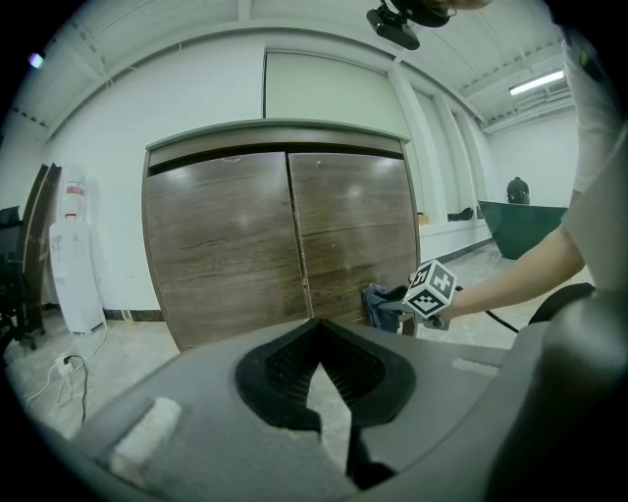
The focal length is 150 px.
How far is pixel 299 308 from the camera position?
33.7cm

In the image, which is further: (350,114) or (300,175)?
(350,114)

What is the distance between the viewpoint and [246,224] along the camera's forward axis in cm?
29.7

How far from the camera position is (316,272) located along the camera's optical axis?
34.0 cm

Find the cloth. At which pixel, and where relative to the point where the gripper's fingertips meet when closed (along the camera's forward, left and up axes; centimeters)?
(379, 304), offset (24.7, -16.1, -9.5)

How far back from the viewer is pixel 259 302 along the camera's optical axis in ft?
1.03

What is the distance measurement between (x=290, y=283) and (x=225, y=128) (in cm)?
40.1

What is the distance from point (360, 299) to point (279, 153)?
417 mm

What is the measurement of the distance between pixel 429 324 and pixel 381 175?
396 mm

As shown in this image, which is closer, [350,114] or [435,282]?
[435,282]

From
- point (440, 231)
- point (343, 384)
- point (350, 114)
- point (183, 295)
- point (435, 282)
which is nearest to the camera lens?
point (343, 384)

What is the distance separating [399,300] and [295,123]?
49.4 centimetres

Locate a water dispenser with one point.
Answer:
(74, 251)

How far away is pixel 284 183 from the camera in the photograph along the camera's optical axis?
1.020 feet

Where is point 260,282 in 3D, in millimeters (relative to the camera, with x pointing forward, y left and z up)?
(312, 121, -77)

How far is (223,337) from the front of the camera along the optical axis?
295 millimetres

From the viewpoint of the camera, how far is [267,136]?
0.29 m

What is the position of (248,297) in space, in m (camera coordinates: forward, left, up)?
(0.307, 0.149, -0.111)

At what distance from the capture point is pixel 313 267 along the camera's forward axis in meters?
0.34
